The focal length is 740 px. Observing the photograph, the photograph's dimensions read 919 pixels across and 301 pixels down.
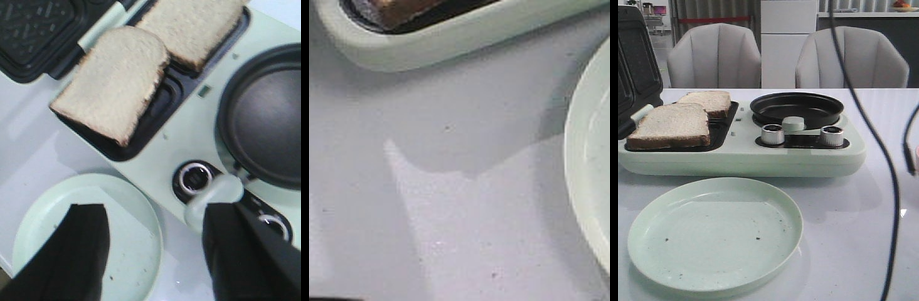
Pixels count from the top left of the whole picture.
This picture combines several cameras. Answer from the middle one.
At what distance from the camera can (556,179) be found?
34.8 cm

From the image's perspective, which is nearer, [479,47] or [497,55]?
[479,47]

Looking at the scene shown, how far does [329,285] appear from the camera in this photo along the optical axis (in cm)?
34.2

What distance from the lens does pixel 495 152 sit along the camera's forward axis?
358mm

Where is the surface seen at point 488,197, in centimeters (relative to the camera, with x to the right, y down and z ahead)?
(1.4, 2.2, 34.9)

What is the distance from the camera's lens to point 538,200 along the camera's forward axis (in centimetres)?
34.5

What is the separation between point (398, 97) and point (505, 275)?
0.11 meters

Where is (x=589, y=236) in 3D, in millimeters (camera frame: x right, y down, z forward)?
(56, 37, 317)

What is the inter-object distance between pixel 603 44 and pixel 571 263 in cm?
10.5

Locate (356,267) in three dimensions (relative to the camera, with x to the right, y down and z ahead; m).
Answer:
(-0.047, 0.053, 0.344)

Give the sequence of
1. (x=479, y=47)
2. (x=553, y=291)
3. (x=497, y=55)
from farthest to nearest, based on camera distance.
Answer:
(x=497, y=55) > (x=479, y=47) > (x=553, y=291)

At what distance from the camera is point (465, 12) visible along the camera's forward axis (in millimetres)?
324

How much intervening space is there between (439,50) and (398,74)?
0.159ft

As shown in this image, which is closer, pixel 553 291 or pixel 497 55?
pixel 553 291

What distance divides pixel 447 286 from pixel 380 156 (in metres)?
0.07

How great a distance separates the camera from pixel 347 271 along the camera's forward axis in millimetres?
344

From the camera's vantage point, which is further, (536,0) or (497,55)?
(497,55)

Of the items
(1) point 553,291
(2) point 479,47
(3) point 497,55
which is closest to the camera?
(1) point 553,291

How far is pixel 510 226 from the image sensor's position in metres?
0.34

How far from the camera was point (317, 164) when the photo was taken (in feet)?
1.21

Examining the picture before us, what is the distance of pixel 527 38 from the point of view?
381 millimetres

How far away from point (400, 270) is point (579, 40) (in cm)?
14.6

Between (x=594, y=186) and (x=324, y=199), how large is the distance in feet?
0.42
